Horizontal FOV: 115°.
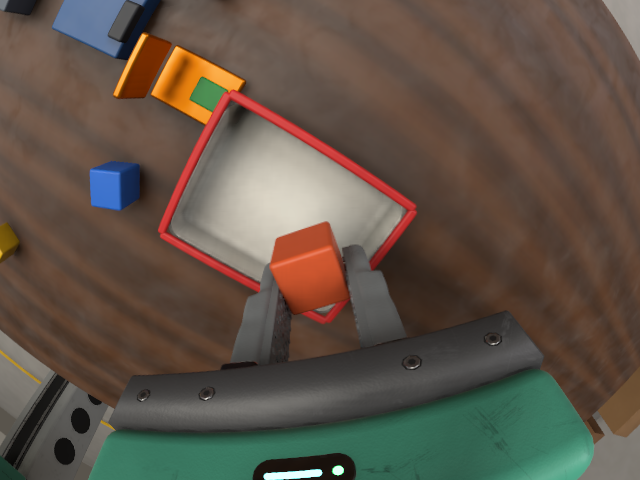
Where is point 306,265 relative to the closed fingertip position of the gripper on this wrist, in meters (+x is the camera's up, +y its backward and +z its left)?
(0.005, 0.035, 0.004)

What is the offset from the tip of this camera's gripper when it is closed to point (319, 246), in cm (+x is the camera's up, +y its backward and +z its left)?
(1.3, 3.5, -0.2)

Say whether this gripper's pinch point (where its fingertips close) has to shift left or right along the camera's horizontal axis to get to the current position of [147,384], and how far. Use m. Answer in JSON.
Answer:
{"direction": "left", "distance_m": 0.047}

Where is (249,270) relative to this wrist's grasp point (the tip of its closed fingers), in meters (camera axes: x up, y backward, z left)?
(-0.006, -0.051, 0.047)

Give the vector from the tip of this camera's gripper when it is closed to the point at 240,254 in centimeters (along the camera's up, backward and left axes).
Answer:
(0.5, -6.2, 5.6)

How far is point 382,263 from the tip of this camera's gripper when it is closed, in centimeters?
9.5

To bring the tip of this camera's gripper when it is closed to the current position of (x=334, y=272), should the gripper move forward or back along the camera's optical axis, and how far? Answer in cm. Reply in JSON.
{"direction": "back", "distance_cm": 3.4}

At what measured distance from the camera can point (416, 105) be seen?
0.20m

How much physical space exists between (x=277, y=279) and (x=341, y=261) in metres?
0.03

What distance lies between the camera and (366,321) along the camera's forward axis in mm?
104

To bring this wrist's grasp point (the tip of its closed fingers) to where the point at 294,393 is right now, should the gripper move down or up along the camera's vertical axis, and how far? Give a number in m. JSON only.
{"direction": "down", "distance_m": 0.019}

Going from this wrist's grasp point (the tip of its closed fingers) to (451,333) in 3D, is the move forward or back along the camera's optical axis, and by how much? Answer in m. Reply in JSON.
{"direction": "back", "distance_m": 0.092}

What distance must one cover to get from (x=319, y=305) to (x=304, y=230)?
36 millimetres

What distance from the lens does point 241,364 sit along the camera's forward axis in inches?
3.58

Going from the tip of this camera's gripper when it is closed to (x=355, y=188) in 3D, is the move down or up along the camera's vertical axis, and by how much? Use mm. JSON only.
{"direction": "up", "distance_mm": 51}

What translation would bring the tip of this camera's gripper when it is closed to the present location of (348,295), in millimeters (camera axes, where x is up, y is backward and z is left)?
(-9, 28, -14)

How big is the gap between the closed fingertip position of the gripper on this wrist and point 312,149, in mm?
86

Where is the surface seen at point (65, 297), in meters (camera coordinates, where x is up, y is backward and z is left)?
(-0.059, -0.252, 0.263)

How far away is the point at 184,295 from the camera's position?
252 mm

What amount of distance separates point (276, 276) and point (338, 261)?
26 mm
